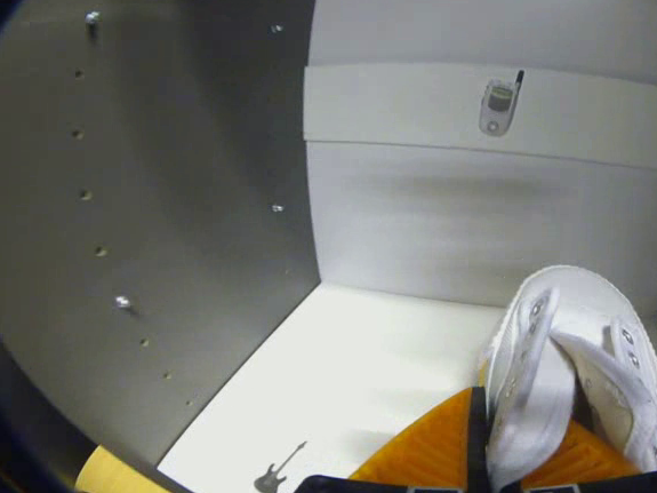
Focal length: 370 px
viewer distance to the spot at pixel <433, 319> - 30.7 centimeters.
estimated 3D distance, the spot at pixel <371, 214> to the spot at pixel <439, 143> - 9.2 centimeters.
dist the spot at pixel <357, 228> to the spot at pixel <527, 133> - 17.2 centimeters.
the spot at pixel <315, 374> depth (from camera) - 26.8 centimeters.
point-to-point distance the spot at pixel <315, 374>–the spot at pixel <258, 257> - 10.7 centimeters.
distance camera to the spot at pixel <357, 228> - 33.4 centimeters.
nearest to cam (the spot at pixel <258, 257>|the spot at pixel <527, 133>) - The spot at pixel <527, 133>.
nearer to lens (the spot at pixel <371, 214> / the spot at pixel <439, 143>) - The spot at pixel <439, 143>.
